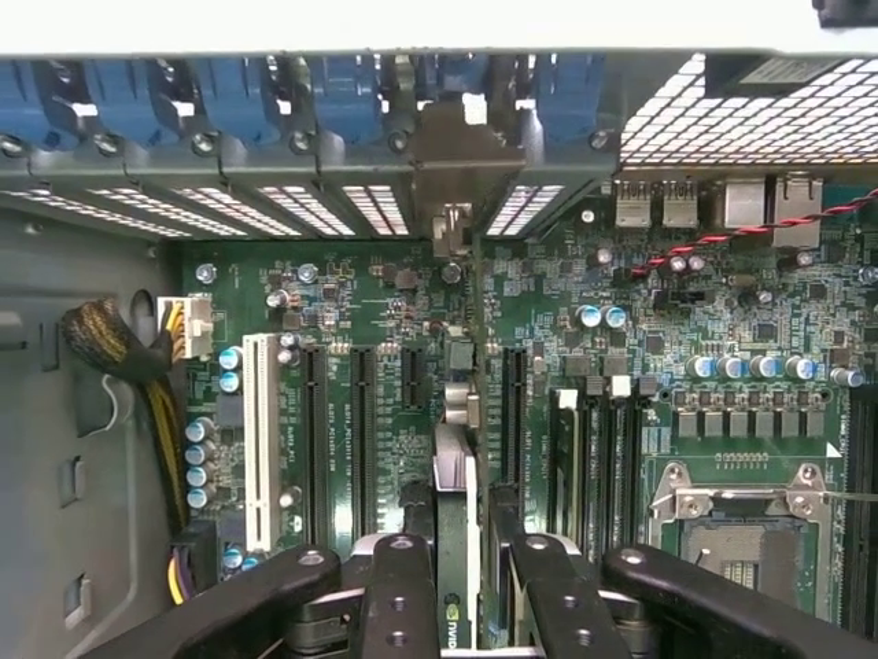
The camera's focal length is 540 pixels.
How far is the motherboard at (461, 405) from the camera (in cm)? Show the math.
Real span ≈ 27.4 cm
Endpoints: (186, 401), (849, 411)
Apparent span = √((849 − 186)² + (411 − 401)²) = 663 px
Depth = focal length × real span ÷ apparent span = 540 × 27.4 ÷ 663 = 22.3 cm
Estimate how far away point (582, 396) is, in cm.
20.8
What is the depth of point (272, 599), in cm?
8.7
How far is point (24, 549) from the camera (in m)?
0.147
